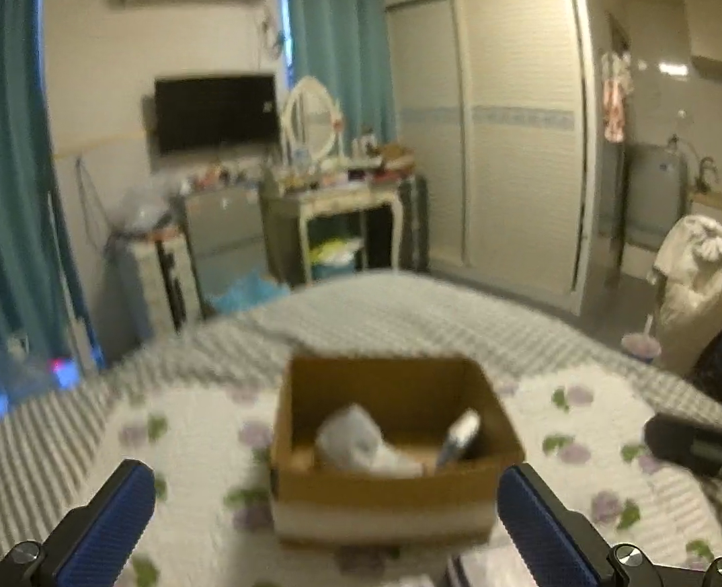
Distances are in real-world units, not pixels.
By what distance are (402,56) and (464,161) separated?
0.93 m

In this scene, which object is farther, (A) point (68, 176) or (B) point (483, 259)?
(B) point (483, 259)

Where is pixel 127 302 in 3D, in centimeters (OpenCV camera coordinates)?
(-118.6, 2.0, 188.3)

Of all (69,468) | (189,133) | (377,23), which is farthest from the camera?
(377,23)

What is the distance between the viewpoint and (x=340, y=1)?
2.31 meters

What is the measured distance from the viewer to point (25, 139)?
1441 millimetres

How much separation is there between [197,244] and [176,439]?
4.998ft

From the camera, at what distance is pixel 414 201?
8.738 ft

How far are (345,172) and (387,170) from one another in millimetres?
264

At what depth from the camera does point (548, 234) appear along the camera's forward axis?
2.29m

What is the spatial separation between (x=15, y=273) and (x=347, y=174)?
1.93 metres

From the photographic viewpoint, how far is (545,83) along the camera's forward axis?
1983 mm

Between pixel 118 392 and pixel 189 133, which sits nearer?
pixel 118 392

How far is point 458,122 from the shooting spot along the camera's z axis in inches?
99.51

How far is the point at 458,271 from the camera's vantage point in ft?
9.38

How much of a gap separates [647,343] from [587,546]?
88.6 cm

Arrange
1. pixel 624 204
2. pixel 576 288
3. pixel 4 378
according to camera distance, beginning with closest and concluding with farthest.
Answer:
pixel 4 378
pixel 576 288
pixel 624 204

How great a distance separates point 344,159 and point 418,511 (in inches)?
97.87

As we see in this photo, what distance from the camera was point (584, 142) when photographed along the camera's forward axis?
1.96 meters

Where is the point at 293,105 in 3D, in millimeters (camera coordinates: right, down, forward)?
(-382, -1152, 2325)

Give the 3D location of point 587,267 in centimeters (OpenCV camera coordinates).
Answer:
(131.7, -18.4, 216.4)

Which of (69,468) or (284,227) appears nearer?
(69,468)

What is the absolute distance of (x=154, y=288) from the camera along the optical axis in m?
1.68
